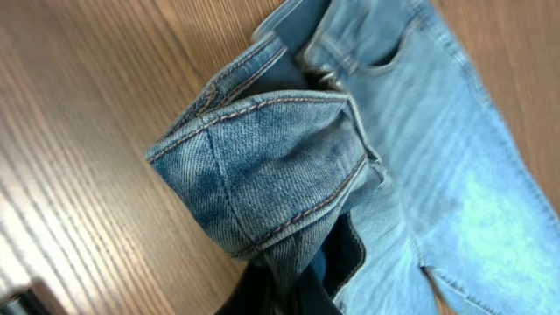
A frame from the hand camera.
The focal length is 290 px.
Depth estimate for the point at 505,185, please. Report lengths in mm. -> Depth: 380 millimetres.
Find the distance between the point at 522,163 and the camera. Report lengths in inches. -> The camera is 15.3 inches from the point at 522,163.
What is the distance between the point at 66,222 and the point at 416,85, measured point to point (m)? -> roughly 0.373 metres
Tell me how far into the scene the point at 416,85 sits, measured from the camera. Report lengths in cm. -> Roughly 32.2 centimetres from the viewpoint.
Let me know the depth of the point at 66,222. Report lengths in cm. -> I'd estimate 23.7 centimetres.
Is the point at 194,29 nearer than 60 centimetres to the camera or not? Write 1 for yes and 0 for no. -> 1
